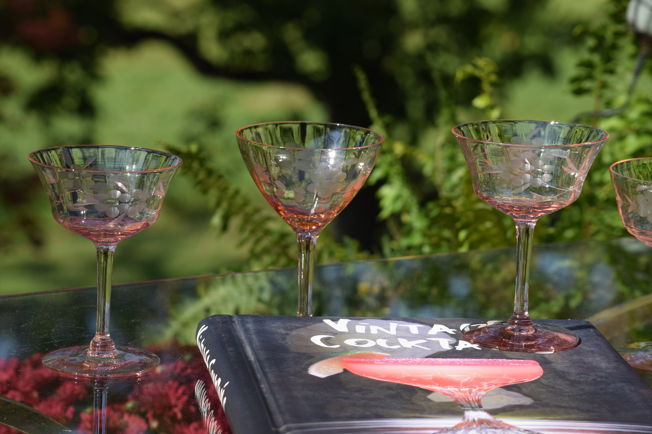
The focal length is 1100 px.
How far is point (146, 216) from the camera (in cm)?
61.2
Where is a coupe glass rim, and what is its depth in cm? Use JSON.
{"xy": [531, 120], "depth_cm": 67.8}
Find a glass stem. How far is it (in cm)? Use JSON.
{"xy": [103, 303], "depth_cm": 62.9}
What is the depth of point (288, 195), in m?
0.639
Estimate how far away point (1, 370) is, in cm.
62.1
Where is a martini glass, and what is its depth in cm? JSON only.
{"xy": [105, 222], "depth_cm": 59.9}
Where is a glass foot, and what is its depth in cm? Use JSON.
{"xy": [521, 336], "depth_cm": 64.4}
